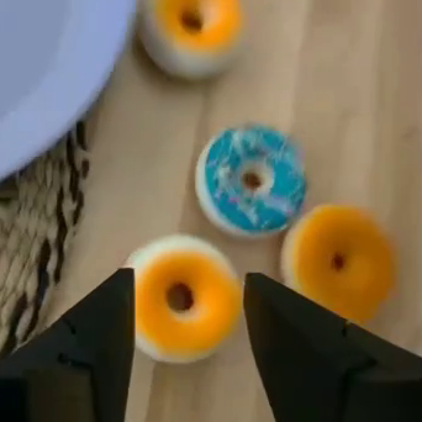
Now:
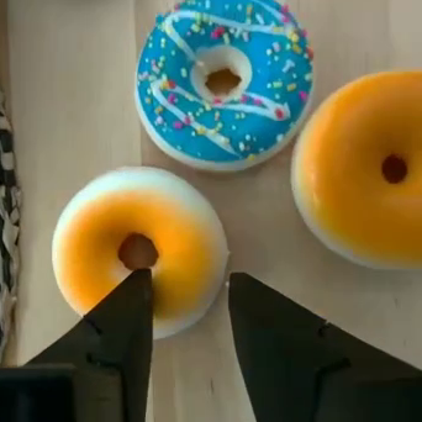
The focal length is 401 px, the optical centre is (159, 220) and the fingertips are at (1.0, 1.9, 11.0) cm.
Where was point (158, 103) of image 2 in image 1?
[220, 183]
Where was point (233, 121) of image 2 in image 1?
[261, 207]
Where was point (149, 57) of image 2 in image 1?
[219, 153]
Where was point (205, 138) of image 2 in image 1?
[243, 213]
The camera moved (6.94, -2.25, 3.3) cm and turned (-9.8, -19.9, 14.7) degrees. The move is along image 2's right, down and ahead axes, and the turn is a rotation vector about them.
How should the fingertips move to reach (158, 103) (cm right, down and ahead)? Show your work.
Match in image 1: (220, 183)
Lens distortion: small
With the camera's turn undone = (220, 183) rotated by (9.8, 19.9, -14.7) degrees = (357, 66)
Disparity in x = 357 - 158 = 199 px
Pixels from centre = 357 - 159 = 198 px
Depth = (focal length * move right - pixels from centre * move ahead) / disparity = (401 * 6.94 - 198 * 3.3) / 199 = (2782.94 - 653.4) / 199 = 2129.54 / 199 = 10.7 cm
Right of the camera = (x - centre x) * depth / focal length = (158 - 159) * 10.7 / 401 = 0.0 cm
Down from the camera = (y - centre y) * depth / focal length = (103 - 220) * 10.7 / 401 = -3.1 cm
From the fingertips = (right, down, depth) - fingertips = (0.0, -3.1, 10.7) - (1.0, 1.9, 11.0) = (-1.0, -5.0, -0.3) cm
Would the fingertips close on that exact spot? no
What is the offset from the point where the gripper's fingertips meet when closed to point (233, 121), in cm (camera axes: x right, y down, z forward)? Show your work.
Match in image 1: (261, 207)
Lens distortion: small
With the camera's turn undone = (261, 207) rotated by (9.8, 19.9, -14.7) degrees = (417, 78)
Disparity in x = 417 - 233 = 184 px
Pixels from centre = 417 - 159 = 258 px
Depth = (focal length * move right - pixels from centre * move ahead) / disparity = (401 * 6.94 - 258 * 3.3) / 184 = (2782.94 - 851.4) / 184 = 1931.54 / 184 = 10.5 cm
Right of the camera = (x - centre x) * depth / focal length = (233 - 159) * 10.5 / 401 = 1.9 cm
Down from the camera = (y - centre y) * depth / focal length = (121 - 220) * 10.5 / 401 = -2.6 cm
From the fingertips = (right, down, depth) - fingertips = (1.9, -2.6, 10.5) - (1.0, 1.9, 11.0) = (0.9, -4.5, -0.5) cm
Would the fingertips close on that exact spot? no
